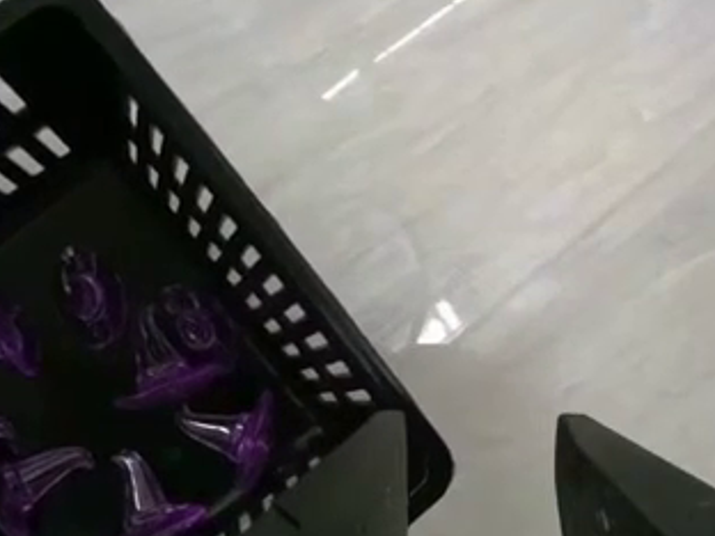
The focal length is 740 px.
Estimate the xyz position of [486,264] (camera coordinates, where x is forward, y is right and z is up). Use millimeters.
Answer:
(195, 35, 1)

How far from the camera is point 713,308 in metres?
0.20

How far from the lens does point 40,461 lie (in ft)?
0.57

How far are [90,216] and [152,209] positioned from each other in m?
0.01

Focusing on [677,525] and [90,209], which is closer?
[677,525]

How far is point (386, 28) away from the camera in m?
0.20

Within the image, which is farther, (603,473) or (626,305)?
(626,305)

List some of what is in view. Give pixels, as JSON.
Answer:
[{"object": "black mesh basket", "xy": [24, 198]}]

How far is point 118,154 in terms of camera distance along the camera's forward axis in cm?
17.5

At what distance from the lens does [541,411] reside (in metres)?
0.20

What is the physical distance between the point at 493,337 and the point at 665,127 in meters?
0.08

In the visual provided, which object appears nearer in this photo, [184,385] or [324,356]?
[324,356]

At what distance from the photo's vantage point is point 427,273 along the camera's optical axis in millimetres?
193

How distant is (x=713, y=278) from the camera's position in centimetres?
20.4

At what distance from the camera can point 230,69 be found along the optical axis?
18.9cm

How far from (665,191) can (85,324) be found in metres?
0.16

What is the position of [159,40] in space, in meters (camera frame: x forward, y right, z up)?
(0.187, -0.047, 0.055)

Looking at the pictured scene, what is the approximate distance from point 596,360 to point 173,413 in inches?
4.38
